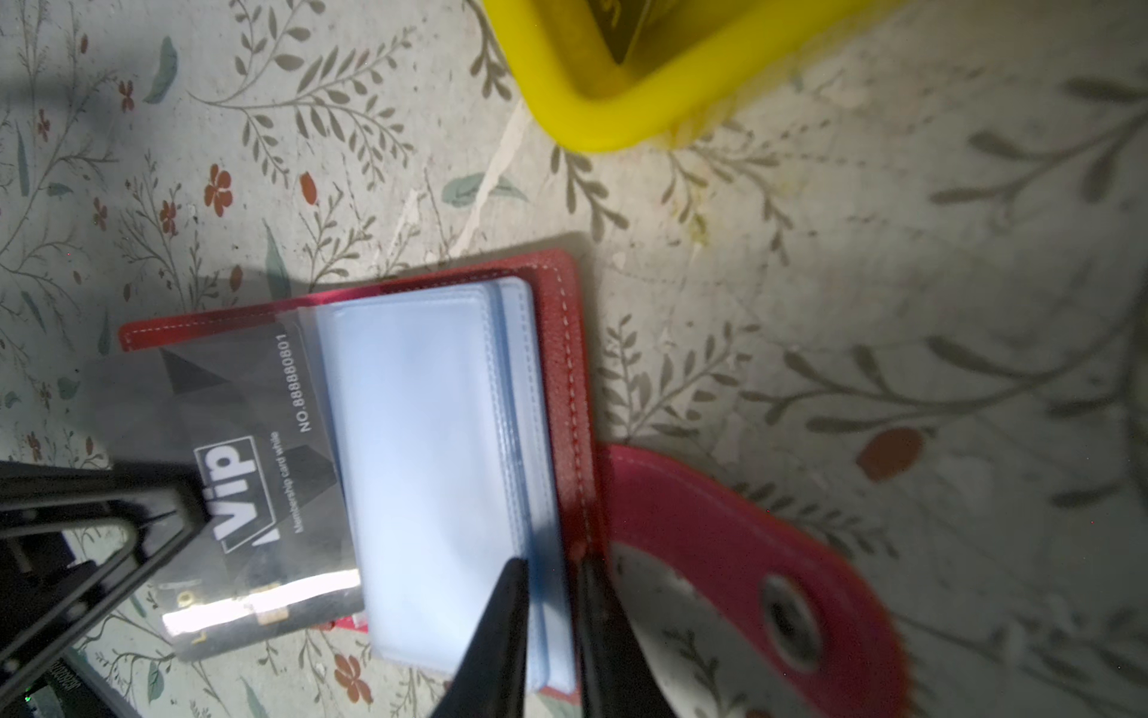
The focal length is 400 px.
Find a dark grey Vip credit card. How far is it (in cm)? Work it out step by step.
Location: (209, 402)
Edge pixels: (188, 341), (273, 636)
Apparent size = sqrt((273 - 188)**2 + (636 - 341)**2) = 307 px
Real size ~ 8.1 cm
Distance from the camera = focal length * real size / apparent size = 400 * 8.1 / 307 = 10.6 cm
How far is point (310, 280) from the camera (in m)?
0.127
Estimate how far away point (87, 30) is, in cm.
16.6
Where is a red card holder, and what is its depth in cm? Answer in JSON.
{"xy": [631, 497], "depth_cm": 8.9}
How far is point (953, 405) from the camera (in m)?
0.066
